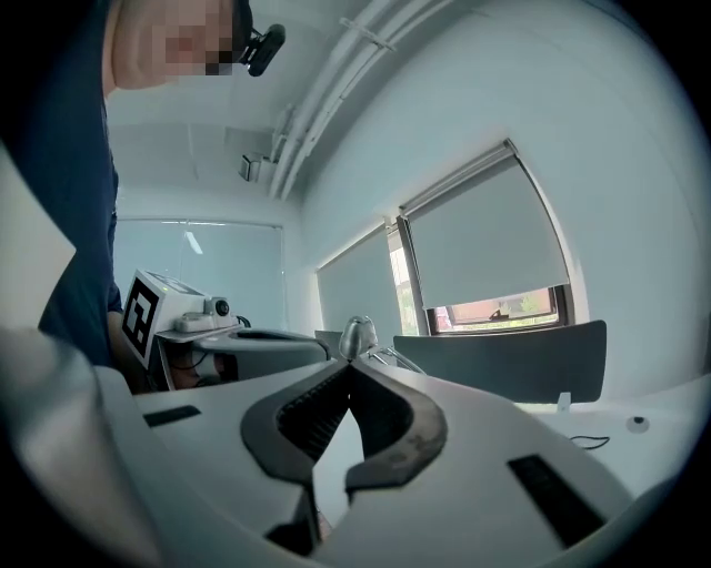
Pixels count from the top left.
Determine whether the surface at 309,311 is positioned at a distance of less than 80 centimeters from the camera. nope
What distance separates the surface at 351,127 from the surface at 381,173 in centimeters? 79 centimeters
How far is the surface at 351,127 from where the picture was taken in centimeters? 123 centimeters
Need depth of the surface at 292,142 from the camera. Report lengths in centimeters. 126 centimeters
What distance separates the surface at 209,287 from the camera in centimeters? 149 centimeters
Could you work out the distance between the surface at 292,142 and the surface at 209,287 in centimeters? 172 centimeters
